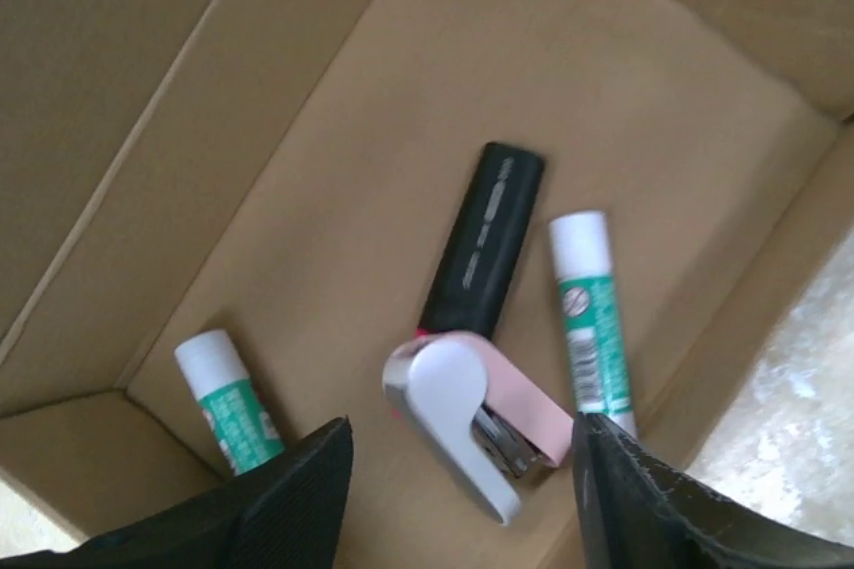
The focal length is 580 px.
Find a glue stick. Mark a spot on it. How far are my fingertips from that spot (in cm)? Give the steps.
Where the fingertips would meet: at (470, 421), depth ≈ 14.8 cm
Glue stick: at (217, 375), depth ≈ 21.3 cm
Ahead = object depth - fingertip depth = 21.3 - 14.8 = 6.5 cm
Right of the fingertips ≈ -9.7 cm
Down from the fingertips ≈ -0.6 cm
Straight-line distance = √(ahead² + right² + down²) = √(6.5² + (-9.7)² + (-0.6)²) = 11.7 cm
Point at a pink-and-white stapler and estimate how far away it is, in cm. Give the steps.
Position in the image: (494, 424)
Edge pixels: (436, 454), (515, 368)
Apparent size = √((515 - 436)² + (454 - 368)²) = 117 px
True size ≈ 3.9 cm
Depth = focal length · true size / apparent size = 580 · 3.9 / 117 = 19.3 cm
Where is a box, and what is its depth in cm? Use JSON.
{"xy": [201, 158], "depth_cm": 20.5}
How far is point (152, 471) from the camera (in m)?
0.20
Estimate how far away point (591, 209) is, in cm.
21.9
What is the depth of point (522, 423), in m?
0.20
